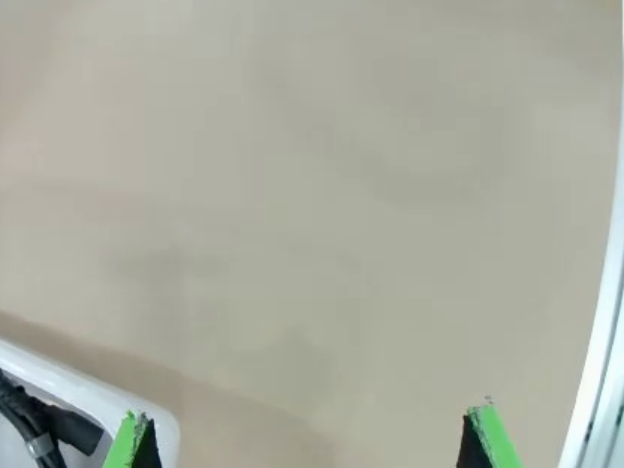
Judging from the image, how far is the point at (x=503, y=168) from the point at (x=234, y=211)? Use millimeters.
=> 195 mm.
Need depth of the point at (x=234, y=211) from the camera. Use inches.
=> 15.3 in.
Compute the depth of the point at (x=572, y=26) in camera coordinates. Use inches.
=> 15.0 in.
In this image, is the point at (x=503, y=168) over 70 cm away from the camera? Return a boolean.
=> False
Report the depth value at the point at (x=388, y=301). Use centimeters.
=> 36.2 cm.
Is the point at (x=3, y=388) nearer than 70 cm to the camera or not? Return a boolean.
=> True
